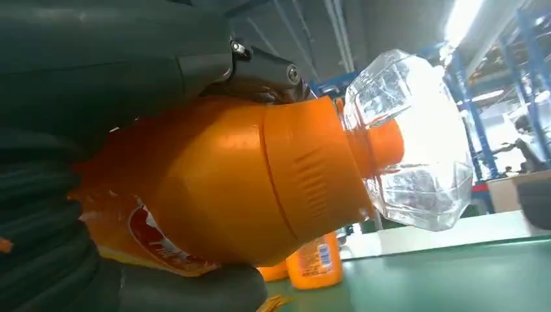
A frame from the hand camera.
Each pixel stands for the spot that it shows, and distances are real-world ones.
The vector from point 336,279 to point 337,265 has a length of 0.020 m.
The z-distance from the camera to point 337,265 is 0.427 m.
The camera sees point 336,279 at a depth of 0.420 m.
